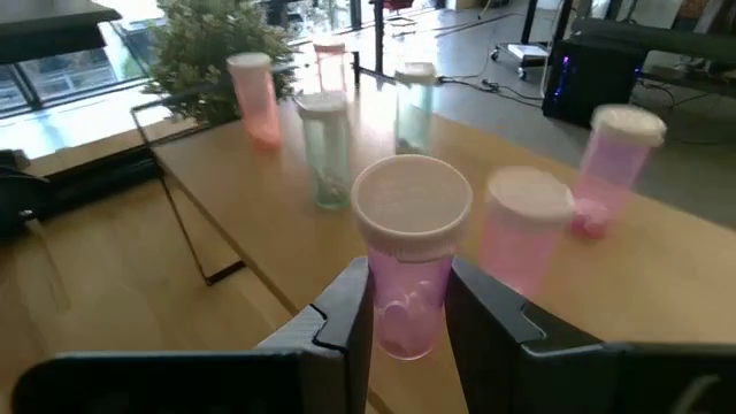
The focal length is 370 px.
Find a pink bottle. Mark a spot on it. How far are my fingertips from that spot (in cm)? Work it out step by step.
Where the fingertips would meet: at (411, 269), depth ≈ 10.9 cm
Pink bottle: at (629, 130), depth ≈ 15.5 cm
Forward = object depth − fingertip depth = 15.5 − 10.9 = 4.6 cm
Right of the fingertips ≈ 9.6 cm
Down from the fingertips ≈ -5.0 cm
Total distance = √(forward² + right² + down²) = √(4.6² + 9.6² + (-5.0)²) = 11.8 cm
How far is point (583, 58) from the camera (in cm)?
226.4
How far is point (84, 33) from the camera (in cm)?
69.0
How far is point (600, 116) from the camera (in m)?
0.165
